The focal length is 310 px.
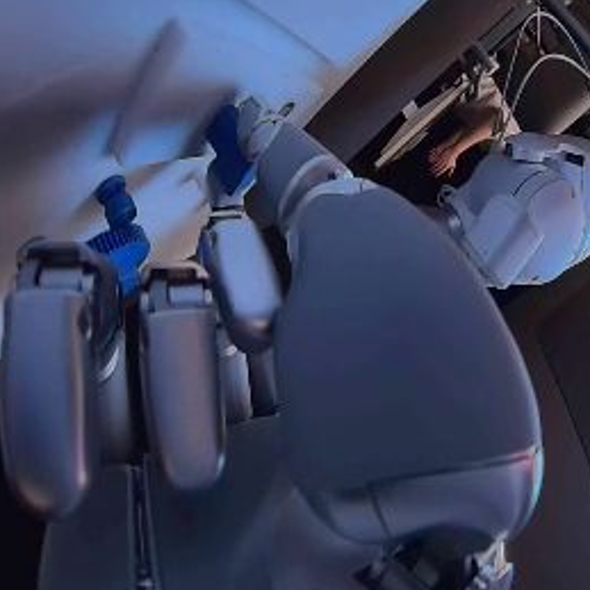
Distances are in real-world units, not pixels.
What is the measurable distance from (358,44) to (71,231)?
0.547ft

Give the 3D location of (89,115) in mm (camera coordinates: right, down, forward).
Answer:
(-65, -43, 77)

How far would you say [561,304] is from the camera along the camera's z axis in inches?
83.84

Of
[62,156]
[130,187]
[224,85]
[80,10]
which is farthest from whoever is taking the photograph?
[130,187]

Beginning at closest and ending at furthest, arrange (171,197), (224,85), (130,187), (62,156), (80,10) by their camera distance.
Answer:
(80,10) → (62,156) → (224,85) → (130,187) → (171,197)

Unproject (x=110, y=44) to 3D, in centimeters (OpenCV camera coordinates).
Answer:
(-5.0, -5.2, 6.2)

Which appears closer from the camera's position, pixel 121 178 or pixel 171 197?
pixel 121 178

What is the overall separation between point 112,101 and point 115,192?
0.132ft

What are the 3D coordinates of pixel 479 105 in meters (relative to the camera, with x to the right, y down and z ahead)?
(0.967, -0.754, 1.294)

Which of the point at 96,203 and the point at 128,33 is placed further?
the point at 96,203

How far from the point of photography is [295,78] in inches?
5.50

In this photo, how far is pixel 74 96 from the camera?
0.07 m

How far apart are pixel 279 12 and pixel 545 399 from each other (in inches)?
97.01

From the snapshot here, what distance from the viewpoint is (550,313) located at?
7.146 ft

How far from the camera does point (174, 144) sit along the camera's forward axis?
114 mm

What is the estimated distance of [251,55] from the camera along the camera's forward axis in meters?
0.10

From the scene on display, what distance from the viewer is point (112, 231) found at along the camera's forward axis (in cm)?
11.5

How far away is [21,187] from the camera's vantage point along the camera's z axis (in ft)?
0.25

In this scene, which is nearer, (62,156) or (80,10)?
(80,10)

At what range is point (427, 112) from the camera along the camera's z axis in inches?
52.09

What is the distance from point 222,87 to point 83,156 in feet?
0.18

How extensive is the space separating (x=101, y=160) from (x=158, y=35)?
0.158ft

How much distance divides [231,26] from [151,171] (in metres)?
0.07
